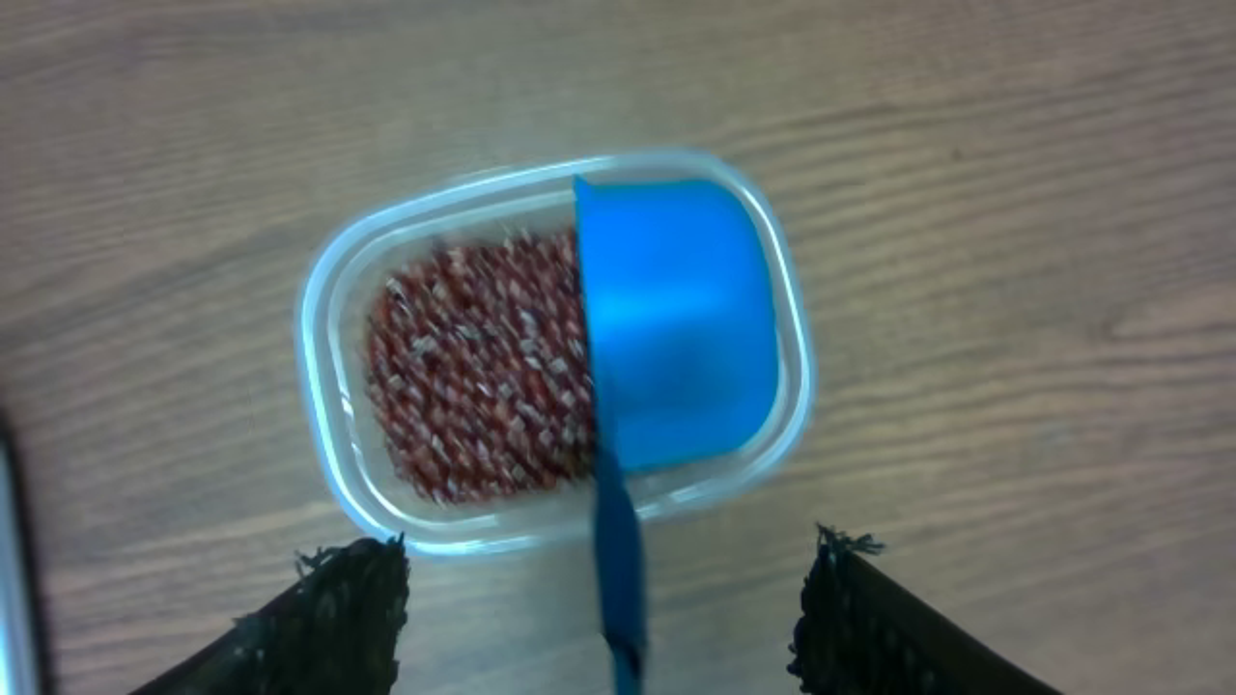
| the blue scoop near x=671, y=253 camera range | 16 cm |
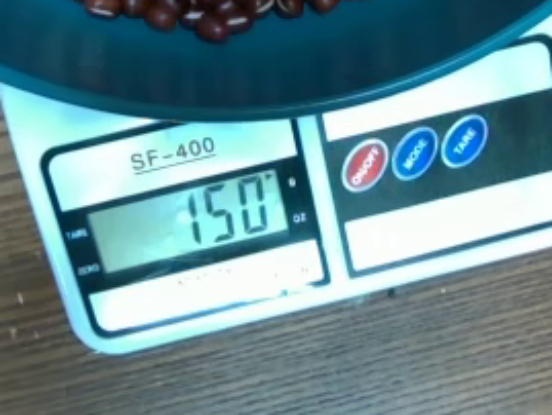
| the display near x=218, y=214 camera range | 18 cm |
